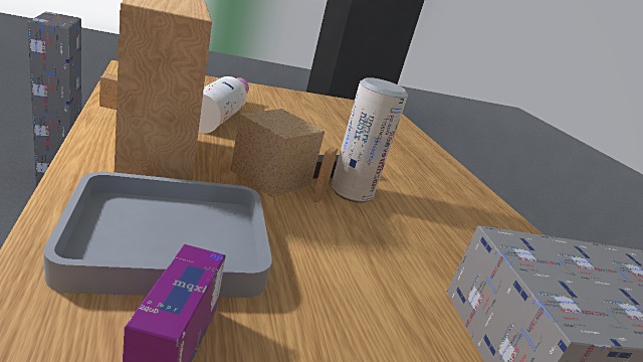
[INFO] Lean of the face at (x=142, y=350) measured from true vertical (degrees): 0
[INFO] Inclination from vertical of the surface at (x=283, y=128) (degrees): 90
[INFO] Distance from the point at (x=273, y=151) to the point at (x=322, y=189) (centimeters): 6.8
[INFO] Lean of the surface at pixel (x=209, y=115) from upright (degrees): 0
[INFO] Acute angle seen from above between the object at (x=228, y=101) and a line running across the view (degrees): 81
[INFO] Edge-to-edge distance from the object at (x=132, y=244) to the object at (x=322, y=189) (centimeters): 7.7
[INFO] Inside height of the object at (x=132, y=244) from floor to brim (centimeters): 1.8
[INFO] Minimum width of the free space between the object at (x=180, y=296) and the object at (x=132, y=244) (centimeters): 0.5
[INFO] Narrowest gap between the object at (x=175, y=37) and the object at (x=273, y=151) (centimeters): 4.4
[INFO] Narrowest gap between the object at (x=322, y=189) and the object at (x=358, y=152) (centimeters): 1.4
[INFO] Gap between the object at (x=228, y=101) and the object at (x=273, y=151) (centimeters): 7.8
